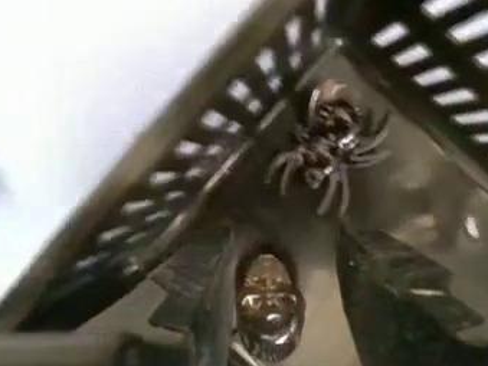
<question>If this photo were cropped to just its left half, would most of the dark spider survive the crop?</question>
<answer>No</answer>
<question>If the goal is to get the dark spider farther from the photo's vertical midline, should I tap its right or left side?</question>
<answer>Left</answer>
